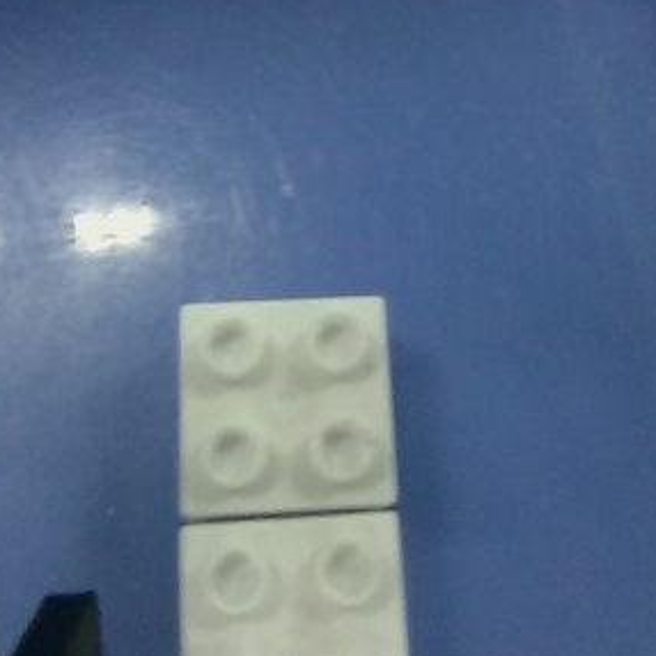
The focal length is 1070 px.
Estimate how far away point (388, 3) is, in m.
0.209
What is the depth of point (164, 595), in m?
0.171
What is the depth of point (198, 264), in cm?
18.9
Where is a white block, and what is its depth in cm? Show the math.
Location: (294, 629)
Endpoints: (183, 647), (405, 631)
Size in pixels = √((405 − 183)² + (647 − 631)²) = 223 px
Actual size ≈ 3.2 cm
Distance from the camera = focal length × actual size ÷ size in pixels = 1070 × 3.2 ÷ 223 = 15.4 cm
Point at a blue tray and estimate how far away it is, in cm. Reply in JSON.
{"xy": [49, 12], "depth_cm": 20.3}
